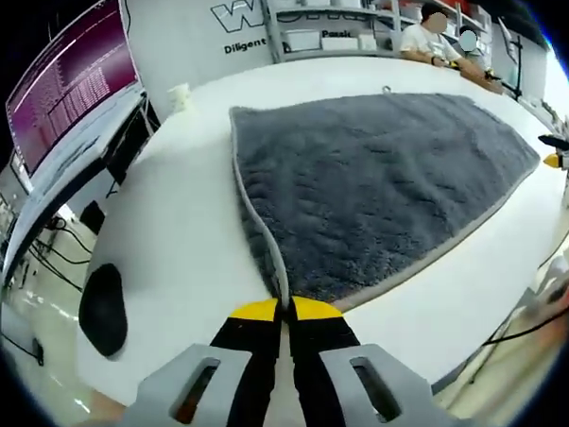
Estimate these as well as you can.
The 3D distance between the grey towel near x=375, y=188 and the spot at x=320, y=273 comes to 0.09 m.
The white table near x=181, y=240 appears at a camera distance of 0.18 m.
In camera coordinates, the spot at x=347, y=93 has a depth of 0.37 m.
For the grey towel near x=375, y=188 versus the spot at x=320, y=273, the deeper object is the grey towel near x=375, y=188.
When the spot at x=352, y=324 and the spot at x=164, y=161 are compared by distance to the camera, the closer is the spot at x=352, y=324.
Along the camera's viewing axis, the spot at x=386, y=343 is 0.10 m out.
